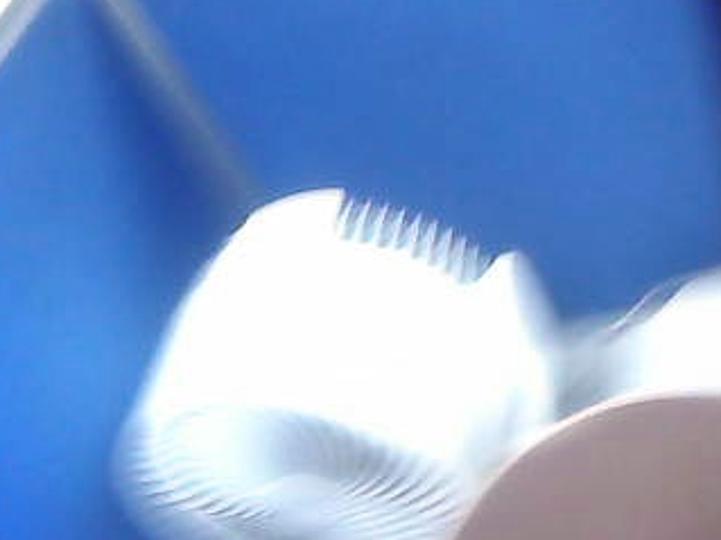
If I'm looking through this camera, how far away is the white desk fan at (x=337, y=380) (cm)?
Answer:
49.8
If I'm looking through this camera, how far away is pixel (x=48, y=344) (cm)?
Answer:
53.6
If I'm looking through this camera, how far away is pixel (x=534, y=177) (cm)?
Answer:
65.8
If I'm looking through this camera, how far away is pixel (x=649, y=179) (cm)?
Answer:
64.1
